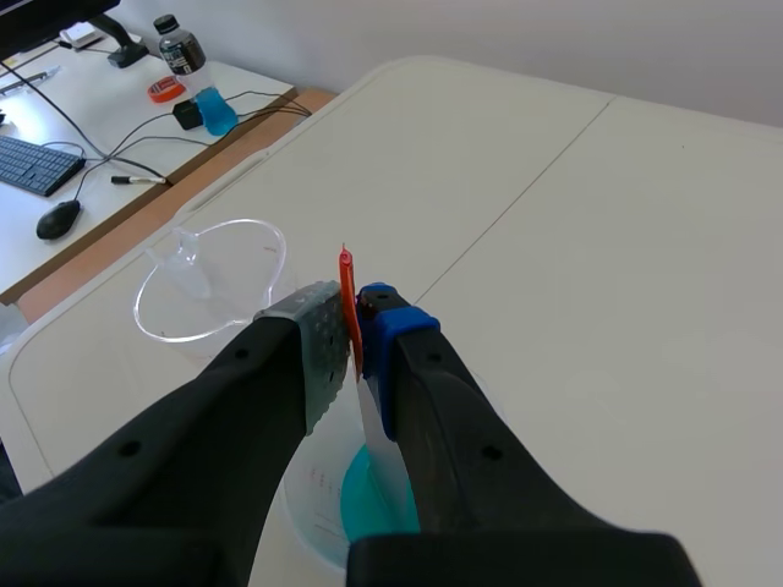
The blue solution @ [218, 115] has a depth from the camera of 97.4 cm.
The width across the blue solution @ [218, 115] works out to 6.0 cm.
